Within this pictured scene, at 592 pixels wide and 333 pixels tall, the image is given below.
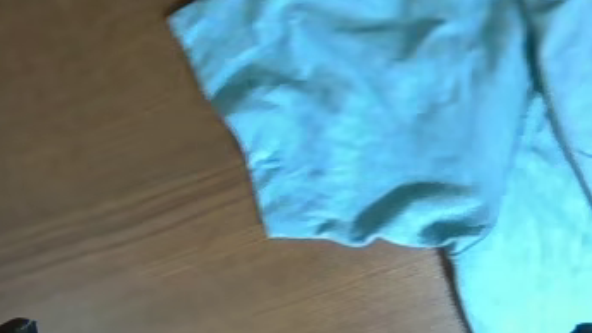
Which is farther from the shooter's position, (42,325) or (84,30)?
(42,325)

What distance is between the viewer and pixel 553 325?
34.6 centimetres

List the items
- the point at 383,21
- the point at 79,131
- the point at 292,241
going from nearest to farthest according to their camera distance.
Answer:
1. the point at 383,21
2. the point at 79,131
3. the point at 292,241

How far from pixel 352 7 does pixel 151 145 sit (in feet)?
0.436

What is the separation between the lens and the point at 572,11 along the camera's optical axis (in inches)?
10.20

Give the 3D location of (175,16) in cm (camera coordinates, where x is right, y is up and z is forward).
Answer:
(-6.2, 7.8, 28.7)

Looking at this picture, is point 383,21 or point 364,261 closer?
point 383,21

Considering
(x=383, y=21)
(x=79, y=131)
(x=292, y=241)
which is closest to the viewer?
(x=383, y=21)

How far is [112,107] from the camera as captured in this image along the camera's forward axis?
30.6 centimetres

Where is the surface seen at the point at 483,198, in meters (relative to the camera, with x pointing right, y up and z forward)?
(0.105, -0.018, 0.312)

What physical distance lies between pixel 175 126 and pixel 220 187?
4.3 cm

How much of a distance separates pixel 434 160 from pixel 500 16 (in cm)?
8.4

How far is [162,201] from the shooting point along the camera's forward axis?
1.061 feet

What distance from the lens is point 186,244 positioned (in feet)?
1.090

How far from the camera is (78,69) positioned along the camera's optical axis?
0.299 m

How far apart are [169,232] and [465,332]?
0.197 m

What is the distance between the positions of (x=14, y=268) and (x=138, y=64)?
147mm

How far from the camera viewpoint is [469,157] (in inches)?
11.98

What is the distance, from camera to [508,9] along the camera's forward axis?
272 millimetres

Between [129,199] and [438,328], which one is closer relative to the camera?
[129,199]

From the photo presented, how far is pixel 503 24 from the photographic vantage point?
0.901ft

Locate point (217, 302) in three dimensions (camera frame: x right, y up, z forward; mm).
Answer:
(-48, -83, 345)

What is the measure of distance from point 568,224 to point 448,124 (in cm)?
10.0
